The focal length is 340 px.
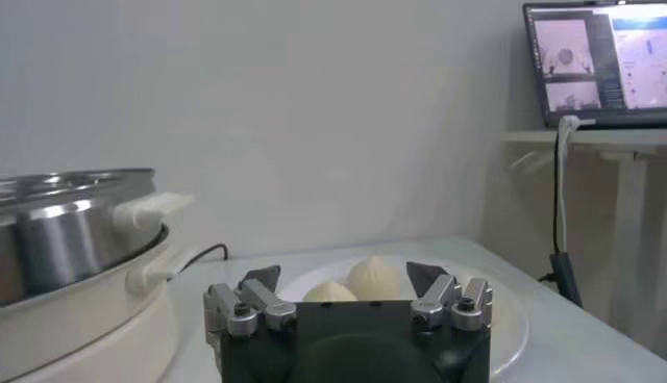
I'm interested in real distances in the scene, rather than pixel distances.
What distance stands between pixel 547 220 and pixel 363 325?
839mm

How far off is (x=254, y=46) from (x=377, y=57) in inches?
9.71

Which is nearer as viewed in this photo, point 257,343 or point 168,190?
point 257,343

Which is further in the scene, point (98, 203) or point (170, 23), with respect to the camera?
point (170, 23)

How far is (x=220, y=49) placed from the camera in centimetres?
65.6

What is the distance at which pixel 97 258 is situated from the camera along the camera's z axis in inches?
10.92

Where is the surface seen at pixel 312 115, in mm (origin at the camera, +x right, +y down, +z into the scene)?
(-49, -169, 703)

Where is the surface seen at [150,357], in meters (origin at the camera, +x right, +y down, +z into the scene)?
(-0.183, 0.158, 0.336)

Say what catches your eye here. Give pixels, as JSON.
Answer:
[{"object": "dark cord", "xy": [200, 255]}]

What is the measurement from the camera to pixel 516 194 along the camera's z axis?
0.801 m

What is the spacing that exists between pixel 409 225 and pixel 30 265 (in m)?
0.650

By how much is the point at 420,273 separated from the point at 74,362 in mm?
276

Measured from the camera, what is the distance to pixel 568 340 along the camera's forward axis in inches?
15.10

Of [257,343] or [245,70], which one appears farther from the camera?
[245,70]

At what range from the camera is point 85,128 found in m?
0.652

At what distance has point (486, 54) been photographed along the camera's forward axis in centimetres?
73.7

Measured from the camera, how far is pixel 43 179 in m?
0.462

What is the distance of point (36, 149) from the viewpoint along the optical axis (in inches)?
25.55
